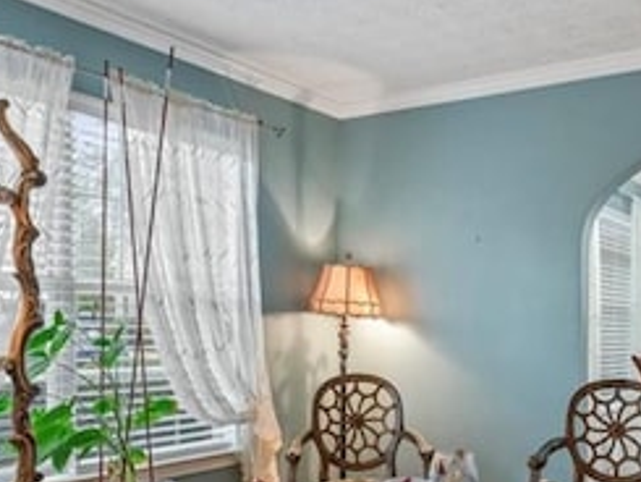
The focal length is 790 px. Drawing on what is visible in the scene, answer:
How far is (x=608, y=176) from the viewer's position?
3986 millimetres

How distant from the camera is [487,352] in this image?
14.0ft

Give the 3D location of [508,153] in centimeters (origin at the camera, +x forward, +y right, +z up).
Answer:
(432, 105, 47)

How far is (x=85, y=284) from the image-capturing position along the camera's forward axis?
343 cm

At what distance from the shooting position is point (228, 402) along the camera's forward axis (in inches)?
151

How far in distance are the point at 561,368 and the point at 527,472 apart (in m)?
0.59

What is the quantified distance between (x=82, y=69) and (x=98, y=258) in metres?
0.80

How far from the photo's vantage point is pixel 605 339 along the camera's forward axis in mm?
5967

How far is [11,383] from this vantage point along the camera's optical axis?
2.78 metres

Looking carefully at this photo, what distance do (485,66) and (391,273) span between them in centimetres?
129

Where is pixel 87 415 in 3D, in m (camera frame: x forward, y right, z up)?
(3.39, -0.98, -0.75)

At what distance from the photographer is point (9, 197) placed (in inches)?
102

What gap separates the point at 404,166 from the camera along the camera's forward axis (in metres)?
4.66

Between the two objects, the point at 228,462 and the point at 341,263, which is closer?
the point at 228,462

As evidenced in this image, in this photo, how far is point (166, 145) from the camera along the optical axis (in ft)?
12.2

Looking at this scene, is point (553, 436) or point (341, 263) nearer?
point (553, 436)

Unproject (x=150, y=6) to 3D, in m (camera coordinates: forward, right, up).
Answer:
(3.55, -0.72, 1.00)

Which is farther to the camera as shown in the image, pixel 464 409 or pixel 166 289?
pixel 464 409

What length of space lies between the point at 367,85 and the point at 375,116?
0.95 ft

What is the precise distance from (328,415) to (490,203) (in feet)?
4.81

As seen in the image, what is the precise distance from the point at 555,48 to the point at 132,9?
201 centimetres
